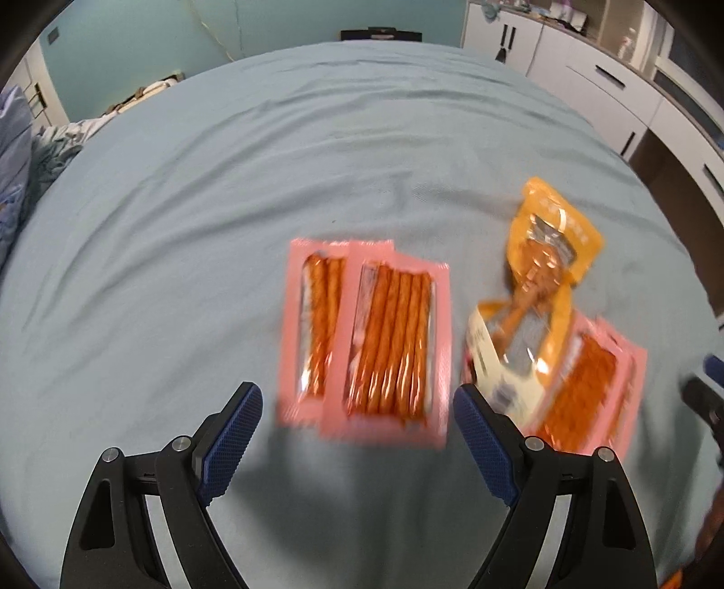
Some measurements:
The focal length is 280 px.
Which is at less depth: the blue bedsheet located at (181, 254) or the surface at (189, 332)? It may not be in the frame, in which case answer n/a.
The surface at (189, 332) is nearer.

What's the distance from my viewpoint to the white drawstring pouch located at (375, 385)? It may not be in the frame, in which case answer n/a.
n/a

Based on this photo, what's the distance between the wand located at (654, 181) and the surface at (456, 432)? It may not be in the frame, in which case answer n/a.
n/a

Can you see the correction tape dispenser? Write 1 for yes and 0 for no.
0

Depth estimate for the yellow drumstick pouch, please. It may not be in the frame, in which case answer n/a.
About 15 centimeters from the camera.

